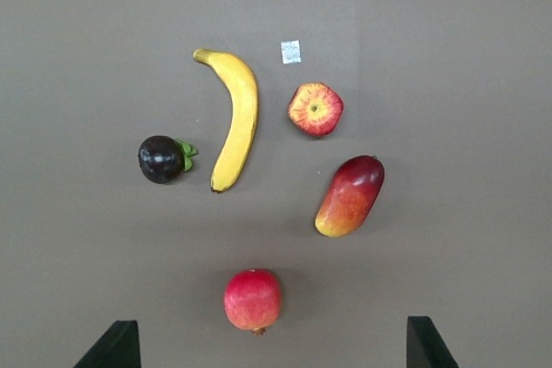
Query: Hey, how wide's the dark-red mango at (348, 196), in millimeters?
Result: 64 millimeters
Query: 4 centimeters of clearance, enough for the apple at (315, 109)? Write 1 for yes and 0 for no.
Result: 0
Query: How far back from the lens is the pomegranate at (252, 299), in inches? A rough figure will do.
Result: 23 inches
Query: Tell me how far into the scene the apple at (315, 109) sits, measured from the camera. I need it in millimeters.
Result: 564 millimeters
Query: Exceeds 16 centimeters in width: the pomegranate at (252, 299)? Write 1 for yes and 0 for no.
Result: 0
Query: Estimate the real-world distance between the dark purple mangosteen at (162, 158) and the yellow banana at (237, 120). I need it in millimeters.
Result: 106 millimeters
